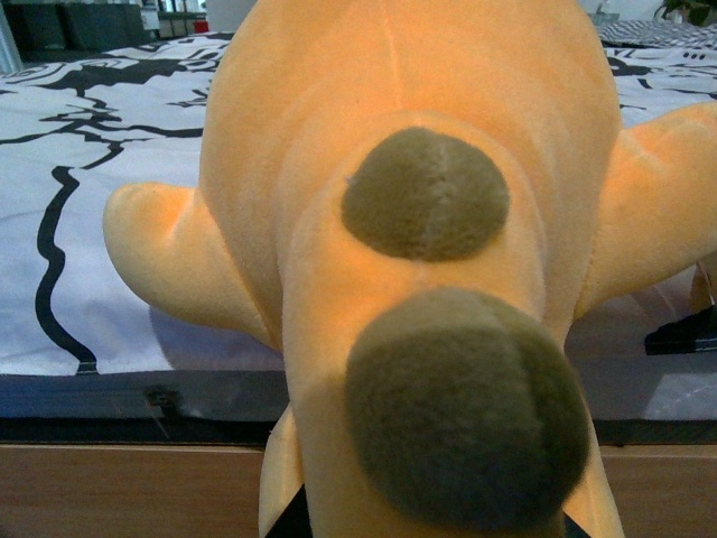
- Please compute the straight-line distance between pixel (387, 53) and the black-and-white cover @ (102, 168).
- 22.3 centimeters
- Depth check: which is nearer the camera, pixel (189, 369) or the black-and-white cover @ (102, 168)?
- Pixel (189, 369) is closest.
- From the camera's point of view, is pixel (636, 174) more than 20 centimeters away? Yes or no?
- No.
- What is the true 3D distance from pixel (636, 174) to pixel (364, 80)?
- Best guess: 7.1 centimeters.
- Relative to the camera, is pixel (267, 325) nearer than pixel (420, 324)? Yes or no?
- No.
